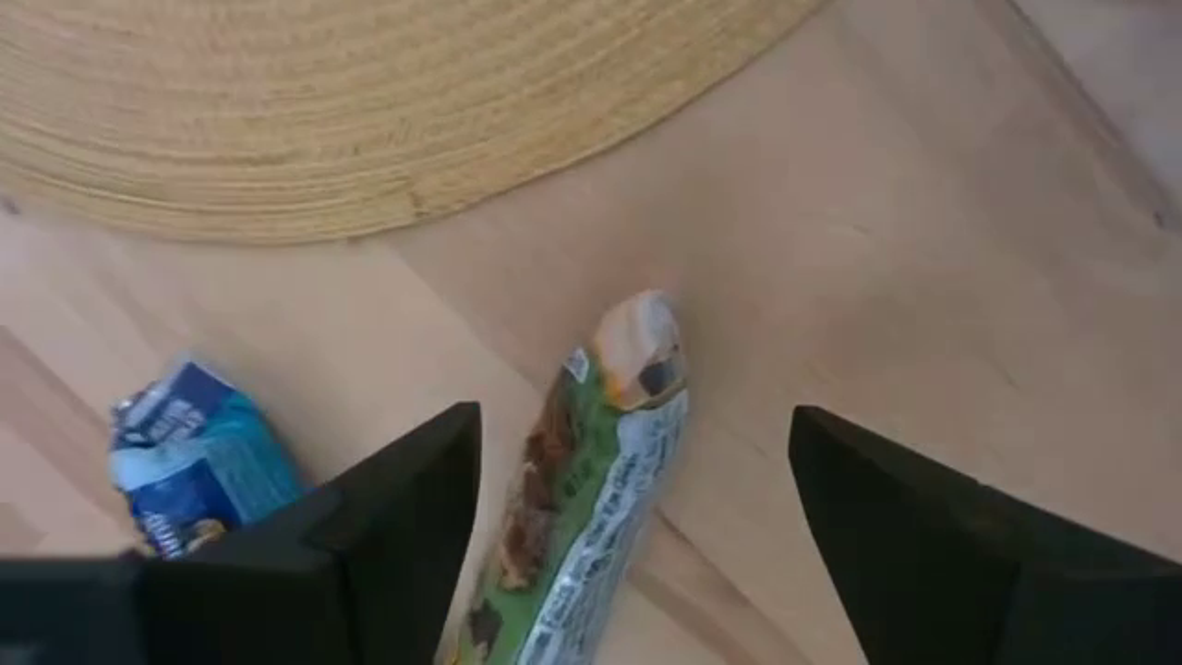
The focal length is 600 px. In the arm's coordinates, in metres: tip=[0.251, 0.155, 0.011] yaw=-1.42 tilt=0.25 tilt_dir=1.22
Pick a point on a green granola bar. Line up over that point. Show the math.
Green granola bar: at (591, 490)
Spot straight below the gripper: (648, 430)
Error right in the picture ≈ -0.010 m
Error up in the picture ≈ -0.011 m
Picture right, in the arm's axes = (cos(yaw), sin(yaw)) = (cos(-1.42), sin(-1.42)) = (0.150, -0.989)
Picture up, in the arm's axes = (-sin(yaw), cos(yaw)) = (0.989, 0.150)
Move = error right × picture right + error up × picture up = -0.010 × (0.150, -0.989) + (-0.011) × (0.989, 0.150) = (-0.012, 0.008) m
Goal = tip + move = (0.251, 0.155) + (-0.012, 0.008) = (0.239, 0.163) m
Length of the move = √((-0.012)² + 0.008²) = 0.014 m
Lined up already (within 0.02 m)? 0.014 < 0.02, so yes
